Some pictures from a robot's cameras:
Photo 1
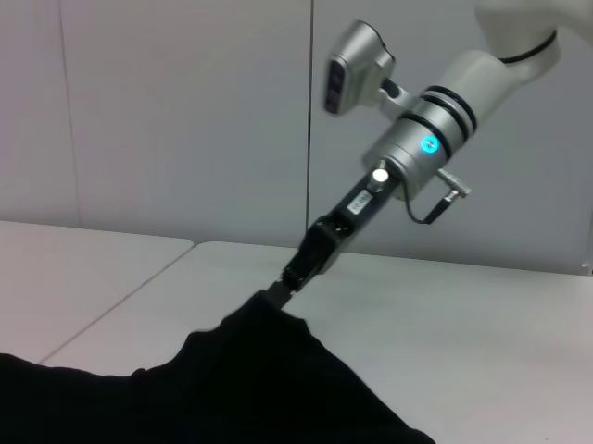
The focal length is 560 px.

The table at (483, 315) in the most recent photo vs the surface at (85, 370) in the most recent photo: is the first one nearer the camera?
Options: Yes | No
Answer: No
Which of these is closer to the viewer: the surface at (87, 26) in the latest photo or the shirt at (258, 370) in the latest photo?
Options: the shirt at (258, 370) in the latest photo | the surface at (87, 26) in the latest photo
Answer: the shirt at (258, 370) in the latest photo
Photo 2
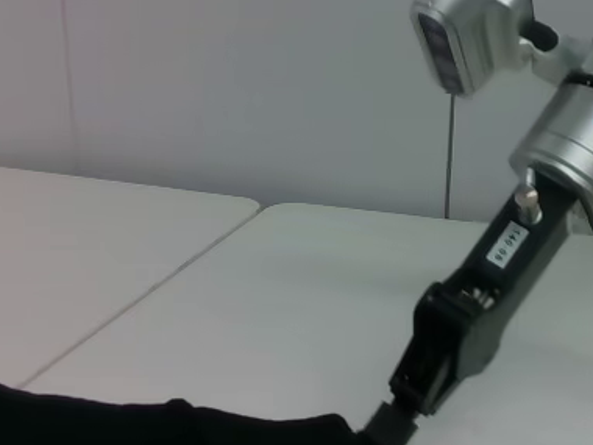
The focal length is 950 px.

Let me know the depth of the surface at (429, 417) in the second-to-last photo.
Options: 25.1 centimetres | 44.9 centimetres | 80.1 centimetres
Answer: 44.9 centimetres
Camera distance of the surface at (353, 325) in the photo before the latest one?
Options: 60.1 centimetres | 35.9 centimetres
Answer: 60.1 centimetres
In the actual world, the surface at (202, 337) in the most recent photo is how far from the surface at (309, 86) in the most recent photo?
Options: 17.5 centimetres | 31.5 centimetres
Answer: 31.5 centimetres
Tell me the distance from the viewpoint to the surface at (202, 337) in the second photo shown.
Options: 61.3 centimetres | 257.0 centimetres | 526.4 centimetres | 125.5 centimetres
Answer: 61.3 centimetres
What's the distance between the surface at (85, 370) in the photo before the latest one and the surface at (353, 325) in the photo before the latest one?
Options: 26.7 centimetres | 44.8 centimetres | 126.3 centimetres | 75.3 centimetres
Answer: 26.7 centimetres
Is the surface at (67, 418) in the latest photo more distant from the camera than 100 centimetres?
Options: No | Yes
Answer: No
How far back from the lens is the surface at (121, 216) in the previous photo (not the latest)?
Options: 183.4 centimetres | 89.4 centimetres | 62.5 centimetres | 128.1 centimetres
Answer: 89.4 centimetres
